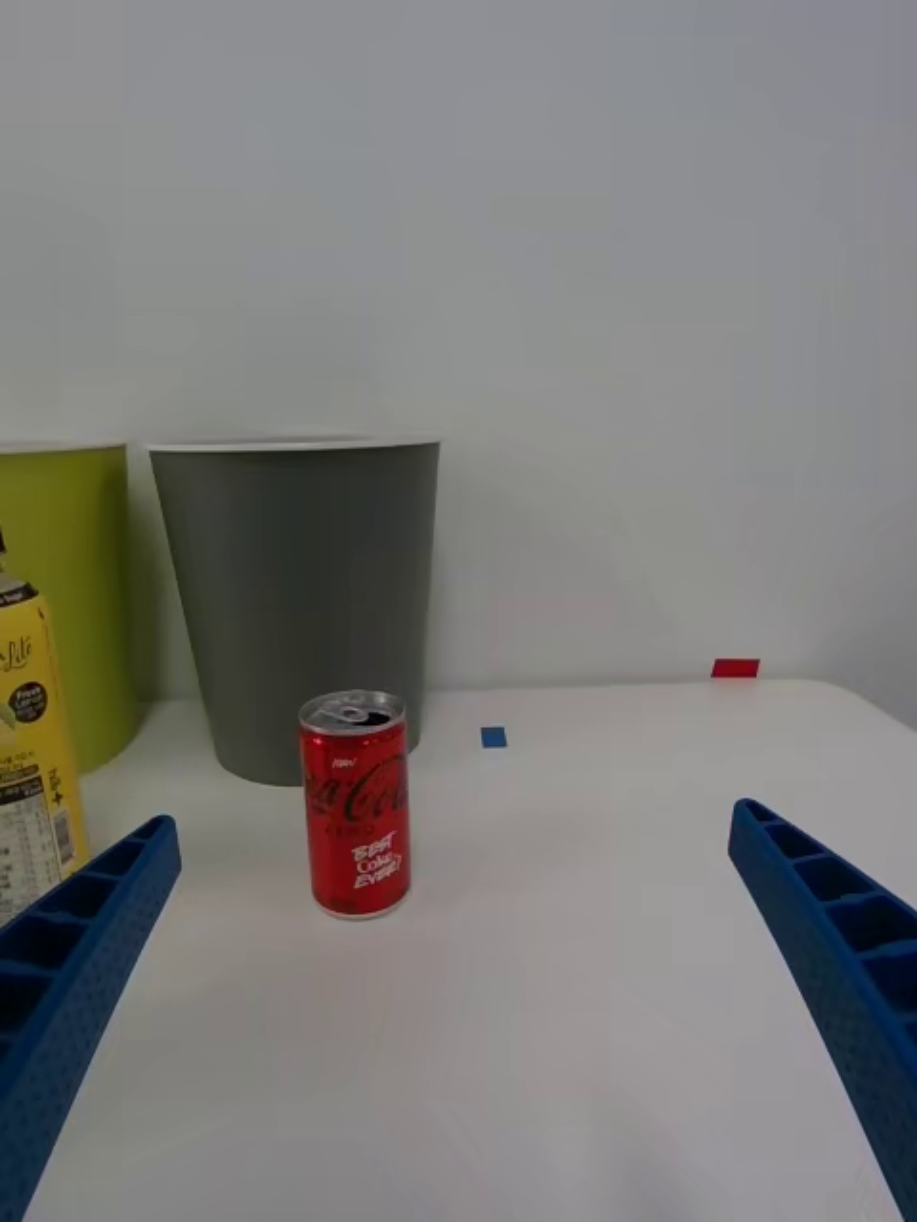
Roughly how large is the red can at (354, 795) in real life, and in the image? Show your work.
True size ≈ 11.3 cm
Edge pixels: (351, 692), (359, 917)
Size in pixels = √((359 - 351)² + (917 - 692)²) = 225 px
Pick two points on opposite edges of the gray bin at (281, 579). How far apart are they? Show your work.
True size ≈ 16.5 cm
Edge pixels: (186, 616), (427, 606)
Size in pixels = √((427 - 186)² + (616 - 606)²) = 241 px
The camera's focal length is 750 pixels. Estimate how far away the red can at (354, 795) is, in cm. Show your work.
Depth = focal length · true size / size in pixels = 750 · 11.3 / 225 = 37.7 cm
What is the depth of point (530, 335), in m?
0.61
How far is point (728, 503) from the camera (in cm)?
66.5
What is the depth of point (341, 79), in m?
0.55
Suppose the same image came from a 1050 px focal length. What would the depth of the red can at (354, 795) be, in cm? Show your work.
Depth = focal length · true size / size in pixels = 1050 · 11.3 / 225 = 52.7 cm
